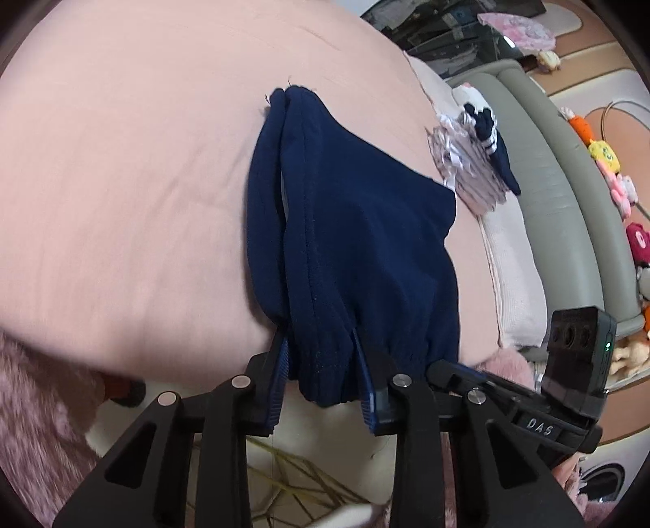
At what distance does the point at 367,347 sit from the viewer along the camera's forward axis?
0.326ft

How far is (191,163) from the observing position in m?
0.148

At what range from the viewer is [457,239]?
38.9 cm

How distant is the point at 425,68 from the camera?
0.895 metres

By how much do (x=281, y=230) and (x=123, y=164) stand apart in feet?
0.410

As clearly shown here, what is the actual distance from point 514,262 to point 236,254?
654mm

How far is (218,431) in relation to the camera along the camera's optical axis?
5.2cm

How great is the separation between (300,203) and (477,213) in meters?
0.507

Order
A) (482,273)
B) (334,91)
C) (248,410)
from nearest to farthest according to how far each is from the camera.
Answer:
(248,410)
(334,91)
(482,273)

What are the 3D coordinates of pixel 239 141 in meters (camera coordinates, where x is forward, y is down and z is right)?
(0.177, -0.104, -0.065)

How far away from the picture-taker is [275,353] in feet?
0.322

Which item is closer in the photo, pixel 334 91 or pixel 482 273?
pixel 334 91

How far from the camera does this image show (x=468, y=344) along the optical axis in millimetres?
321

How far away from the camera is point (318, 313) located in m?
0.116

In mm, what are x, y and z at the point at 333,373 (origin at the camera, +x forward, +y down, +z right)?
(107, 48, 7)

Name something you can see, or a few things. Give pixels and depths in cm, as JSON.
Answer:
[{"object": "pink bed sheet", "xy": [121, 182], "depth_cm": 11.8}]

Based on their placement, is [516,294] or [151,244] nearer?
[151,244]

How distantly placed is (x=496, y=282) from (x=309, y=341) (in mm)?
533
